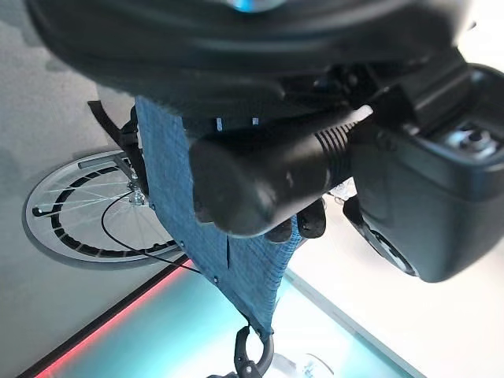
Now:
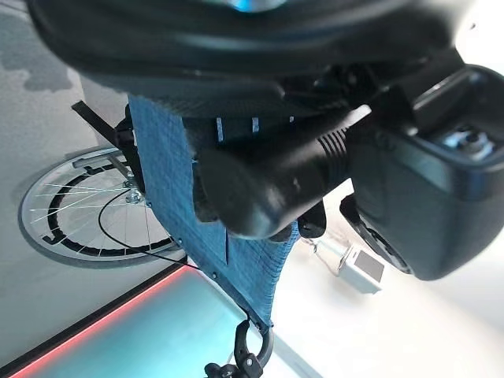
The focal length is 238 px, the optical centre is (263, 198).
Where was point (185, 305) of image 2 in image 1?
hidden
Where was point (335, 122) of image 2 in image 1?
on the gripper
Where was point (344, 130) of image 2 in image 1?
on the gripper
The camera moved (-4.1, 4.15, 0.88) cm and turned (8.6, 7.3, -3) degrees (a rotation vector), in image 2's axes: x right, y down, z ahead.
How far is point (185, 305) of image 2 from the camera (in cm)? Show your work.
Same point in image 1: hidden, so can't triangulate
Depth ≈ 147.7 cm
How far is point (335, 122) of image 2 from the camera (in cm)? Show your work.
Same point in image 1: it moves with the camera, so can't triangulate
Depth ≈ 8.2 cm
